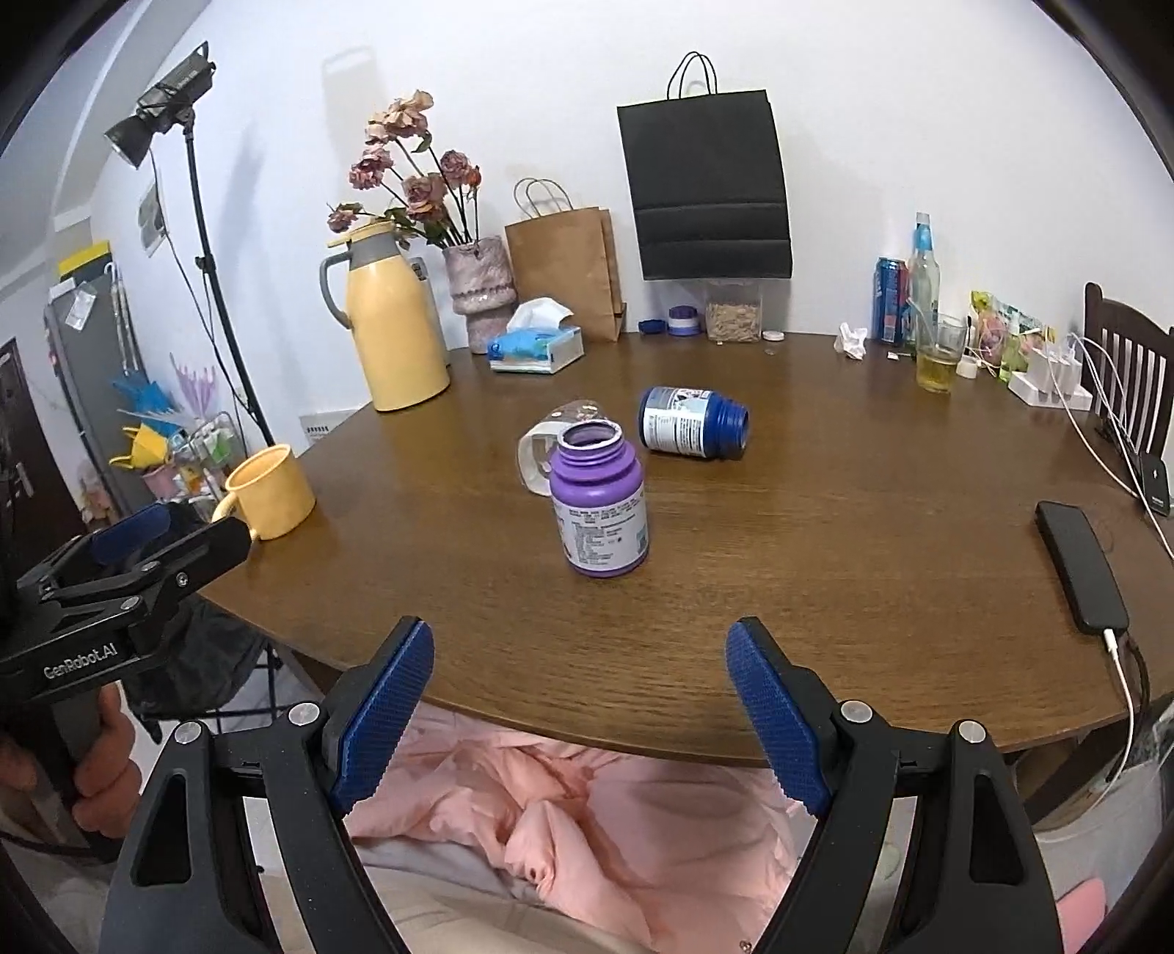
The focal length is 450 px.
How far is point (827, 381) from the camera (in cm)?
55.0
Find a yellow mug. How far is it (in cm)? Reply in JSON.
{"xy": [271, 492], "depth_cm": 41.1}
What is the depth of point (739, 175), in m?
0.53
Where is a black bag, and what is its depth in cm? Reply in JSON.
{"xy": [703, 160], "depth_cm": 53.9}
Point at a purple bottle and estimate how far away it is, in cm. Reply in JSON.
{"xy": [596, 475], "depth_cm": 27.6}
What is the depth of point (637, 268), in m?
0.80
